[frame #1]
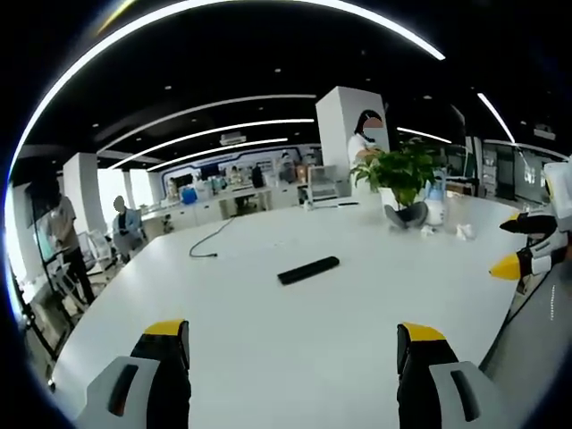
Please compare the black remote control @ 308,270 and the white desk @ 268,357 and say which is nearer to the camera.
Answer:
white desk
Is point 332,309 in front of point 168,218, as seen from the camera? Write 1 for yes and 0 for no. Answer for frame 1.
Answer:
1
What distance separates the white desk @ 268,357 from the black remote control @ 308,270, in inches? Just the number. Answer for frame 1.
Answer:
9.1
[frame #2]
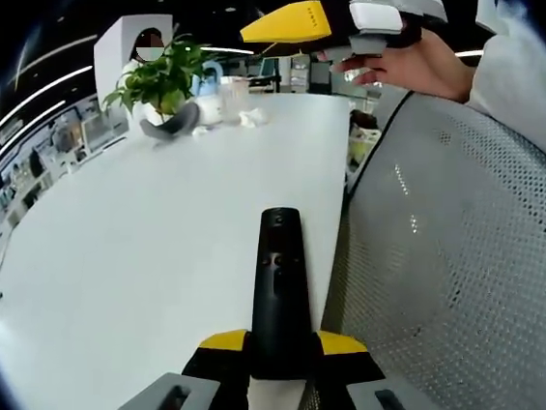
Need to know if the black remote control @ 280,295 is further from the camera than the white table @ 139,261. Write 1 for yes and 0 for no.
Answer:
0
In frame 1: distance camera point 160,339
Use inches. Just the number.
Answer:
2.5
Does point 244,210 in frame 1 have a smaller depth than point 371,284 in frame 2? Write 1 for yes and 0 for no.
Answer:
0
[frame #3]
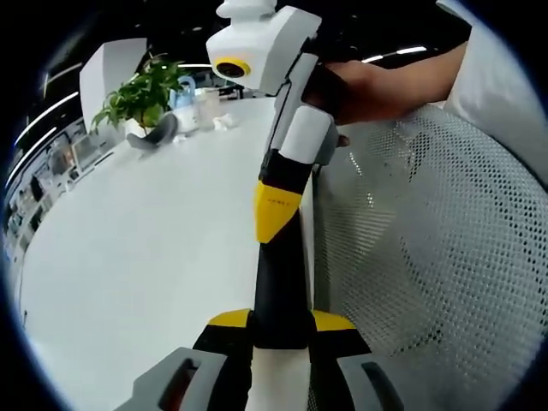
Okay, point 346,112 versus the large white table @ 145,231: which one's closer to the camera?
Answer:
point 346,112
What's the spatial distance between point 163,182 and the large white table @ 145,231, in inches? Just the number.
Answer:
4.8
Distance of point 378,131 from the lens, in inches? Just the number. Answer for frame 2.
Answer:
36.1
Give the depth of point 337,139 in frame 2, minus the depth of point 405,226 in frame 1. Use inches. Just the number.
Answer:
-6.3
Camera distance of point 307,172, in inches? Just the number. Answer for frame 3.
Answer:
4.1
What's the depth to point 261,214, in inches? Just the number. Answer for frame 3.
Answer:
4.7
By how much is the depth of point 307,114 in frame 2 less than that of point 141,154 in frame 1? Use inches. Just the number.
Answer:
108.0
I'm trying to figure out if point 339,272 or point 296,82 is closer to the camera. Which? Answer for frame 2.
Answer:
point 339,272
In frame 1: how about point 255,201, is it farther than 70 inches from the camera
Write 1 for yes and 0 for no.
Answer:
1
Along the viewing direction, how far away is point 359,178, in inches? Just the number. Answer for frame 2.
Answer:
8.9
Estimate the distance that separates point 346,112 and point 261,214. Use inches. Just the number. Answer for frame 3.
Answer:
4.0
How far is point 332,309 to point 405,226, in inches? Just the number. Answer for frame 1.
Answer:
17.3
